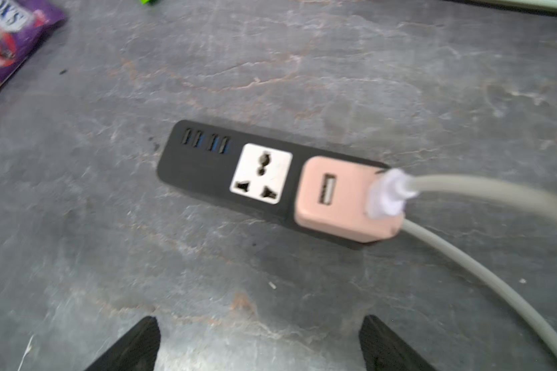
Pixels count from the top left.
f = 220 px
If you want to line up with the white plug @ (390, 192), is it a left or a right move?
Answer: Right, as far as I can tell.
